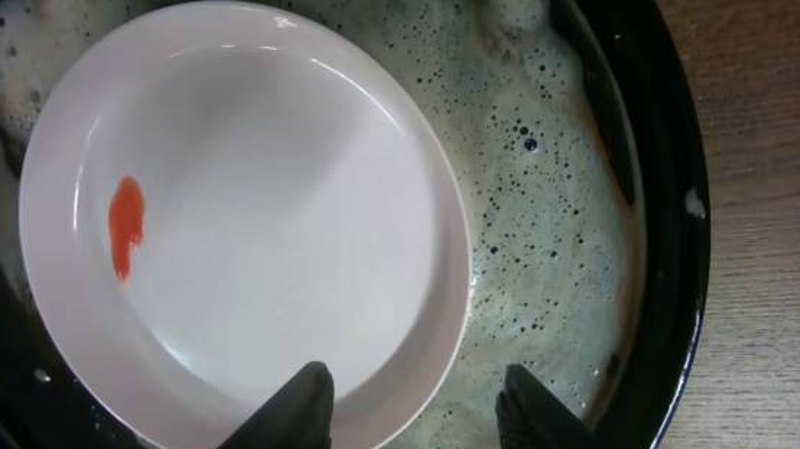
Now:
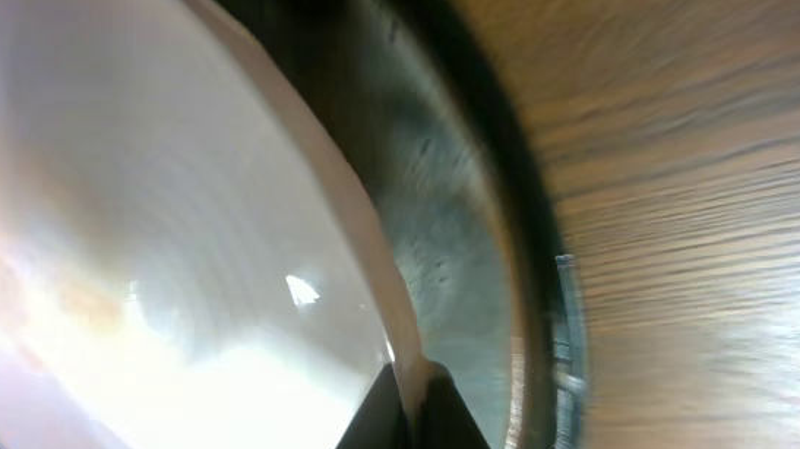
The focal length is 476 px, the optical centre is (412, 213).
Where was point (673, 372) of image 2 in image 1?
[717, 351]
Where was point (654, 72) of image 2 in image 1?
[738, 133]
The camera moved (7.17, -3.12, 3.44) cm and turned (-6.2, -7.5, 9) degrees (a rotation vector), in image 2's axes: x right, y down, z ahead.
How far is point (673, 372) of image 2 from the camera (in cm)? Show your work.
Same point in image 1: (717, 351)
Lens distortion: small
Corrected for the turn = (717, 351) rotated by (6.2, 7.5, -9) degrees = (821, 250)
Disparity in x = 821 - 673 = 148 px
Pixels from centre = 821 - 412 = 409 px
Depth = (focal length * move right - pixels from centre * move ahead) / disparity = (476 * 7.17 - 409 * 3.44) / 148 = (3412.92 - 1406.96) / 148 = 2005.96 / 148 = 13.6 cm
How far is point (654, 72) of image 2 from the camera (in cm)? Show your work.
Same point in image 1: (738, 133)
Lens distortion: small
Corrected for the turn = (738, 133) rotated by (6.2, 7.5, -9) degrees = (828, 4)
Disparity in x = 828 - 654 = 174 px
Pixels from centre = 828 - 412 = 416 px
Depth = (focal length * move right - pixels from centre * move ahead) / disparity = (476 * 7.17 - 416 * 3.44) / 174 = (3412.92 - 1431.04) / 174 = 1981.88 / 174 = 11.4 cm
